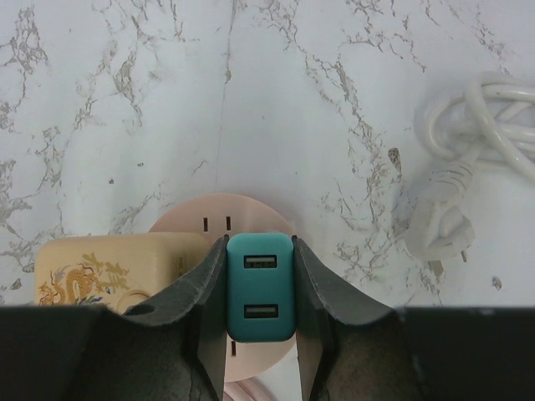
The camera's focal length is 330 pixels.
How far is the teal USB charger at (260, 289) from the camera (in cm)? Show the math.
True span: about 3.9 cm
Endpoints: (260, 233), (261, 342)
Apparent span = sqrt((261 - 260)^2 + (342 - 233)^2) = 109 px
Distance = focal length * true span / apparent span = 330 * 3.9 / 109 = 11.8 cm
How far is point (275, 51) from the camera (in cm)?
21.9
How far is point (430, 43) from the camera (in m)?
0.211
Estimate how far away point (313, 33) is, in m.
0.218
